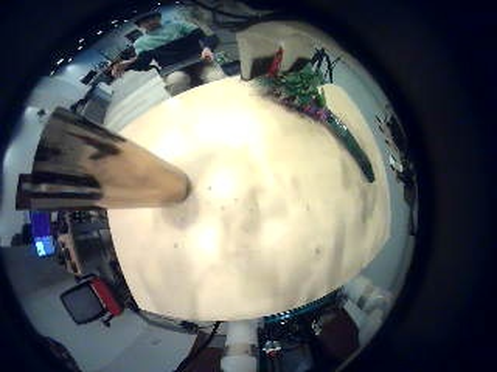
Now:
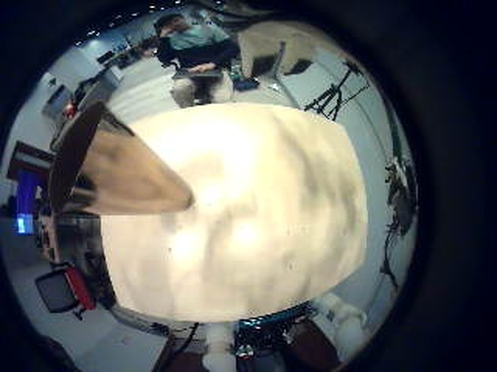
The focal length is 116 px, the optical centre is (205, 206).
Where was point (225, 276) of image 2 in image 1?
[242, 269]
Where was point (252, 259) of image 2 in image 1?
[271, 246]
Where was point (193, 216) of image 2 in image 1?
[197, 205]
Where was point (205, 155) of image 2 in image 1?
[198, 137]
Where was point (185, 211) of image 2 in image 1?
[185, 201]
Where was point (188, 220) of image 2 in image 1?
[194, 211]
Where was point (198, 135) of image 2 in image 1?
[187, 120]
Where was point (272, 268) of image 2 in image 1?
[296, 255]
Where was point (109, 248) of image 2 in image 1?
[121, 252]
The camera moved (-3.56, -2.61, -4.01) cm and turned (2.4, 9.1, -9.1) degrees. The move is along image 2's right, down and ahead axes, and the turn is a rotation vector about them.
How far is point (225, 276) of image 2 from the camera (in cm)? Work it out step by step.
Same point in image 1: (242, 269)
Lens distortion: too large to triangulate
Estimated depth ~ 29.5 cm
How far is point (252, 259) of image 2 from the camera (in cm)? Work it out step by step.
Same point in image 1: (271, 246)
Lens distortion: too large to triangulate
Estimated depth ~ 29.1 cm
